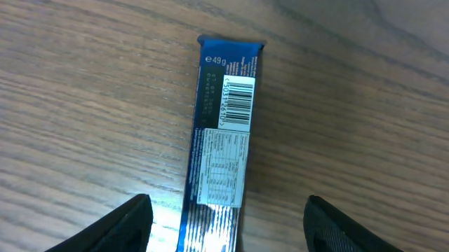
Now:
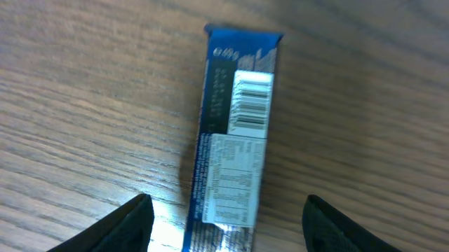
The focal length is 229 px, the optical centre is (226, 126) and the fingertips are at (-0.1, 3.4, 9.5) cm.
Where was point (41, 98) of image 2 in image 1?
[57, 100]
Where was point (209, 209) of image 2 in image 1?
[202, 192]
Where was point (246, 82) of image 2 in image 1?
[232, 85]
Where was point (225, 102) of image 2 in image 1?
[215, 101]
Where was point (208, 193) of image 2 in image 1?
[201, 178]
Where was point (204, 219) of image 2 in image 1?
[198, 200]
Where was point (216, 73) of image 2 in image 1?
[207, 77]
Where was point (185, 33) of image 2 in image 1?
[182, 43]
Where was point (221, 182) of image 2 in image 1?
[212, 169]
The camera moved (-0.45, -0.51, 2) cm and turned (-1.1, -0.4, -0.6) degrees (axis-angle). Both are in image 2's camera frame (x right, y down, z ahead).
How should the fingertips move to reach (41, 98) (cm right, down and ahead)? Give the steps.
Same point in image 1: (57, 100)
Lens distortion: small
Without the rotation = (57, 100) rotated by (1.1, 0.4, 0.6) degrees = (59, 94)
Shift in x = 59 - 41 = 18 px
Pixels from centre = 59 - 226 = -167 px
Depth = (focal length * move right - pixels from centre * move ahead) / shift = (229 * (-0.45) - (-167) * 2) / 18 = (-103.05 - (-334)) / 18 = 230.95 / 18 = 12.8 cm
Right of the camera ≈ -10.5 cm
Down from the camera ≈ -1.6 cm
From the fingertips = (right, down, depth) - fingertips = (-10.5, -1.6, 12.8) - (-0.1, 3.4, 9.5) = (-10.4, -5.0, 3.3) cm
Between the fingers? no
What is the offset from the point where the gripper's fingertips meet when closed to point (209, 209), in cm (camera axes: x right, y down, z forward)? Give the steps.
Same point in image 1: (202, 192)
Lens distortion: small
Without the rotation = (202, 192) rotated by (1.1, 0.4, 0.6) degrees = (203, 187)
Shift in y = 187 - 209 = -22 px
Pixels from centre = 187 - 126 = 61 px
Depth = (focal length * move down - pixels from centre * move ahead) / shift = (229 * (-0.51) - 61 * 2) / (-22) = (-116.79 - 122) / (-22) = -238.79 / (-22) = 10.9 cm
Right of the camera = (x - centre x) * depth / focal length = (209 - 226) * 10.9 / 229 = -0.8 cm
Down from the camera = (y - centre y) * depth / focal length = (209 - 126) * 10.9 / 229 = 4.0 cm
From the fingertips = (right, down, depth) - fingertips = (-0.8, 4.0, 10.9) - (-0.1, 3.4, 9.5) = (-0.7, 0.6, 1.4) cm
Between the fingers? maybe
